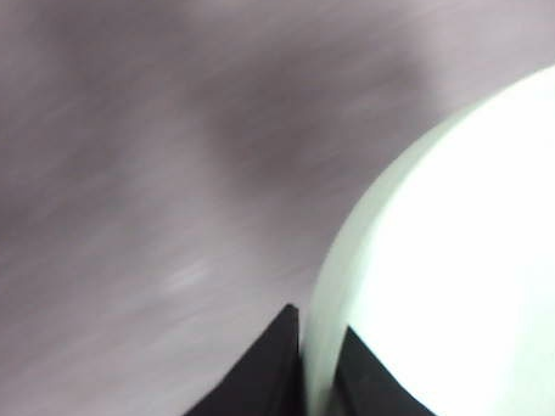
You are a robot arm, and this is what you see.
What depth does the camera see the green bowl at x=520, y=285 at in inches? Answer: 6.6
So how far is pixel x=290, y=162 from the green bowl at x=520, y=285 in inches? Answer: 5.9
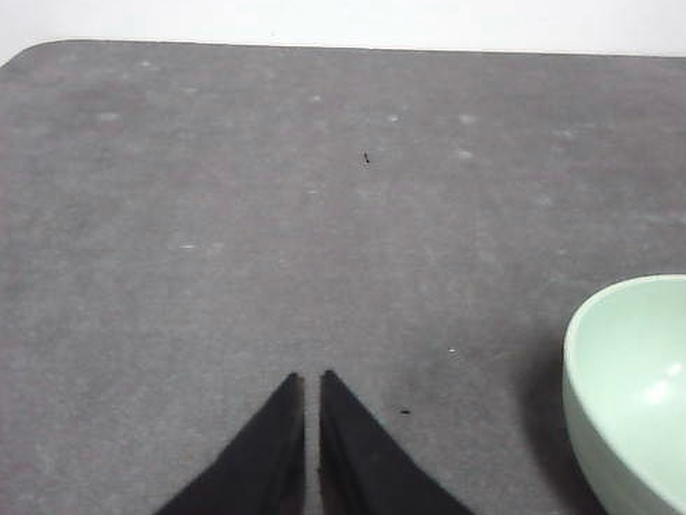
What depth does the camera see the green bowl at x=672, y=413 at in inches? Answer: 11.3
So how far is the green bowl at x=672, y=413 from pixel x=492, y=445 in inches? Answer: 3.4
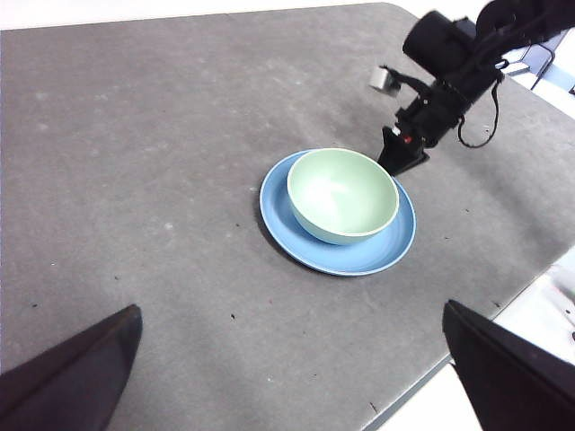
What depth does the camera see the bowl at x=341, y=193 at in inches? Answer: 21.6
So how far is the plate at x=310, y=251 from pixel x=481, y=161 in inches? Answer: 15.9
